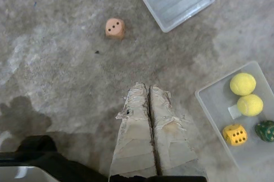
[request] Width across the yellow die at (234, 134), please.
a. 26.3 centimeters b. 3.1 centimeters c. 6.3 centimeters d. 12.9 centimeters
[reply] c
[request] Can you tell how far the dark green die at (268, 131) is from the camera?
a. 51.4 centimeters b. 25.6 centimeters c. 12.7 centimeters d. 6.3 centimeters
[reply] a
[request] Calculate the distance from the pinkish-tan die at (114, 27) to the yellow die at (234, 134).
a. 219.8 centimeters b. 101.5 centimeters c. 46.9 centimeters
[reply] c
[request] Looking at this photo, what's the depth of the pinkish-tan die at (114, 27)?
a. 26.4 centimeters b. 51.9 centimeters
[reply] b
